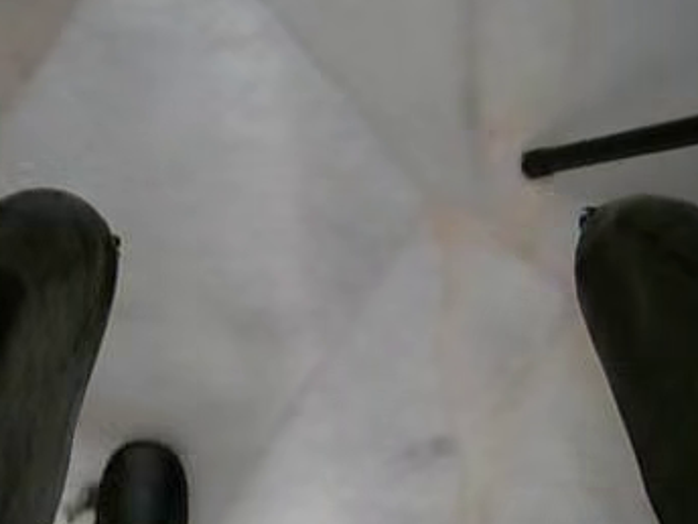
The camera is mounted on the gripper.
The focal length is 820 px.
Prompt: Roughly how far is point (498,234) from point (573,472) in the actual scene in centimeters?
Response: About 19.8 cm

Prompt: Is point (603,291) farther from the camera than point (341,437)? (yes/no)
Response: No

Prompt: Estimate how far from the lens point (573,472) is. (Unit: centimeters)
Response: About 65.0 cm

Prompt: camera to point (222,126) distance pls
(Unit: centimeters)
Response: About 64.0 cm

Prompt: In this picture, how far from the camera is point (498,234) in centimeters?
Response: About 65.4 cm

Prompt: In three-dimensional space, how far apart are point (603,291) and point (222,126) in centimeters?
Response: About 56.6 cm

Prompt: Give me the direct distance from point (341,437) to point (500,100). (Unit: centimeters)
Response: About 29.2 cm

